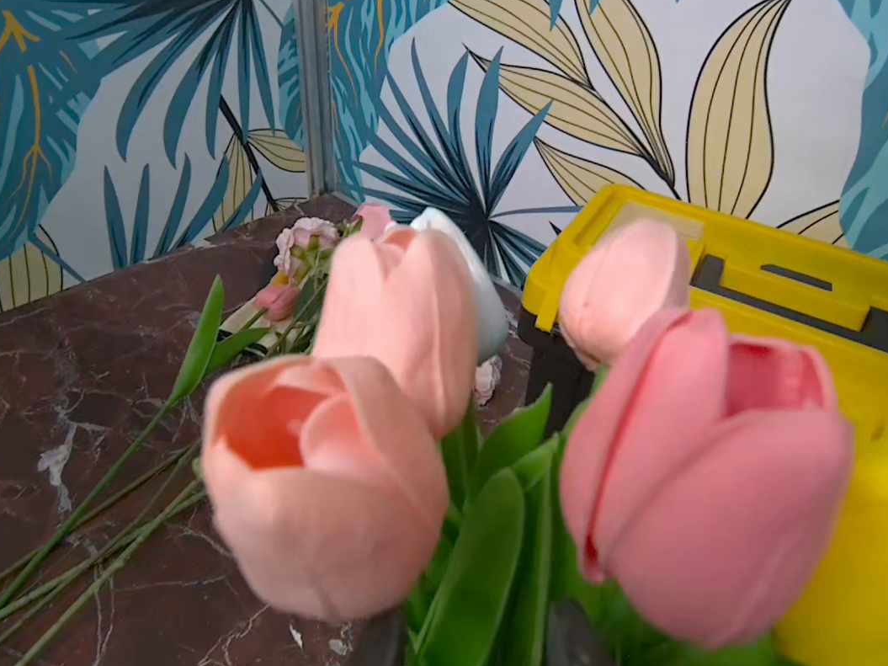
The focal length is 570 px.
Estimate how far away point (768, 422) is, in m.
0.071
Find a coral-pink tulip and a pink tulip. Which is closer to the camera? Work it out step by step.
Coral-pink tulip: pixel (631, 278), depth ≈ 14.6 cm
Pink tulip: pixel (709, 446), depth ≈ 7.3 cm
Depths: 7.3 < 14.6
Answer: pink tulip
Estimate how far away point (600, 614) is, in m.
0.118
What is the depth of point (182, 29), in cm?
67.4
